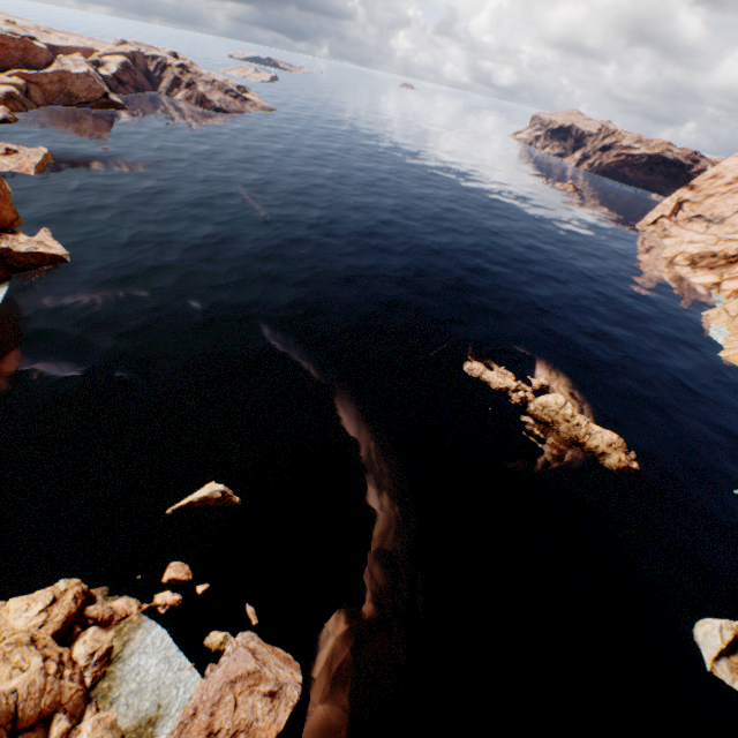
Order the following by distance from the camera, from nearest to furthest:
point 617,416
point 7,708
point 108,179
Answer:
point 7,708
point 617,416
point 108,179

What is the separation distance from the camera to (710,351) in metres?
52.2

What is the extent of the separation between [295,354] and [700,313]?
67866 millimetres

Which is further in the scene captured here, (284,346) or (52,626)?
(284,346)

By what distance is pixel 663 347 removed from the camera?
5066cm

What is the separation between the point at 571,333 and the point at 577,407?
1508cm

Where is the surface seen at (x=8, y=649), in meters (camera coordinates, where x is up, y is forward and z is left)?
(-11.56, 15.20, 14.84)

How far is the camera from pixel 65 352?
3200cm

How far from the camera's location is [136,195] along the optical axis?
58.5 meters

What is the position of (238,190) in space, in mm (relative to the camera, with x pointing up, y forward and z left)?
(32529, 67375, 23897)

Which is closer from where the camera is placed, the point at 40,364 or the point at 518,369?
the point at 40,364

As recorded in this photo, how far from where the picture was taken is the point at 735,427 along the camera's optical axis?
4006cm

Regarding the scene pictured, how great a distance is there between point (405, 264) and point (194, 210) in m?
34.2

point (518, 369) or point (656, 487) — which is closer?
point (656, 487)

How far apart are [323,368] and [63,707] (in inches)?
1038

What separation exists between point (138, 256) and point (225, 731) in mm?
47101

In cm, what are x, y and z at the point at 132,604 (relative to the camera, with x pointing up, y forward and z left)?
(-1254, 1962, 1260)

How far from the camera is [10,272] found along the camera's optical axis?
3841 centimetres

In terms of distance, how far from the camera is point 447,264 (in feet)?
193

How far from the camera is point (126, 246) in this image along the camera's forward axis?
46625 millimetres

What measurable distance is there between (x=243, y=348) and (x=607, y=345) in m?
45.3

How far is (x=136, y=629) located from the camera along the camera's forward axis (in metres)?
18.9

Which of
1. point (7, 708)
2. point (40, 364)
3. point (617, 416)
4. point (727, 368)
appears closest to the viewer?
point (7, 708)
